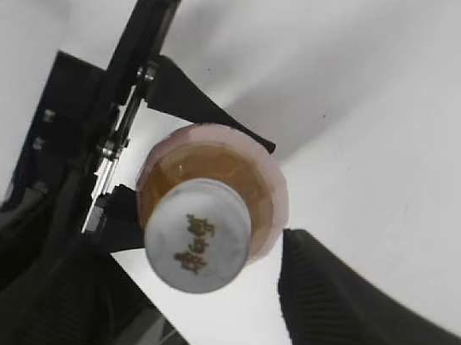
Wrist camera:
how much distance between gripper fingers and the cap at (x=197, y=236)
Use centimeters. 1.5 cm
